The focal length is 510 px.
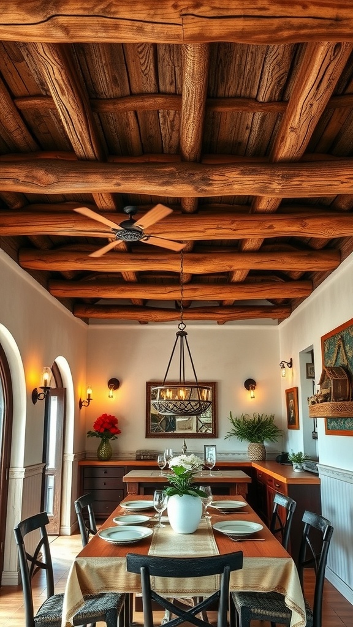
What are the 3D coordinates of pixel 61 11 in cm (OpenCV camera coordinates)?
(-45, -118, 199)

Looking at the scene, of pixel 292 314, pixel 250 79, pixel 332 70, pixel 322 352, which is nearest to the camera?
pixel 332 70

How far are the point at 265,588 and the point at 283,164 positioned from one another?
239 cm

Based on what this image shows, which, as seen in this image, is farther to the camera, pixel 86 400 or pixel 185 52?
pixel 86 400

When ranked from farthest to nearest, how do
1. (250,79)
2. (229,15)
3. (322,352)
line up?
(322,352) → (250,79) → (229,15)

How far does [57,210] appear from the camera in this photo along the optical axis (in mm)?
4105

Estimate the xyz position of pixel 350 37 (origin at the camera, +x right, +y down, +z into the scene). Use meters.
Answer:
(0.68, -1.09, 2.02)

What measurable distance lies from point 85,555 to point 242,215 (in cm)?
263

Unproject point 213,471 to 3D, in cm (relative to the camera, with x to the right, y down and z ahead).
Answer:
(42, 180, 582)

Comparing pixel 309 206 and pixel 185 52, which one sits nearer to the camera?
pixel 185 52

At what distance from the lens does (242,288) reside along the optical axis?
5.89 meters

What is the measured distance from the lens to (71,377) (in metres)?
6.85

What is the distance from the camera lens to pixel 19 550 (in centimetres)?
273

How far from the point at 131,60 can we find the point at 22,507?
13.2ft

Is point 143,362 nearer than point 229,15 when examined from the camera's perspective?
No

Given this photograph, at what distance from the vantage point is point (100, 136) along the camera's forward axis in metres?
3.26

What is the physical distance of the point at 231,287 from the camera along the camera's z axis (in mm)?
5898

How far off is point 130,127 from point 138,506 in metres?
2.66

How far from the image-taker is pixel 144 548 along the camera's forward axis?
8.79 feet

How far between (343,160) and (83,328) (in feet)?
17.0

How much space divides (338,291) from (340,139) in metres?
1.89

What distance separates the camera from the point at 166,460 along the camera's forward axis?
157 inches

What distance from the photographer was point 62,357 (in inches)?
252
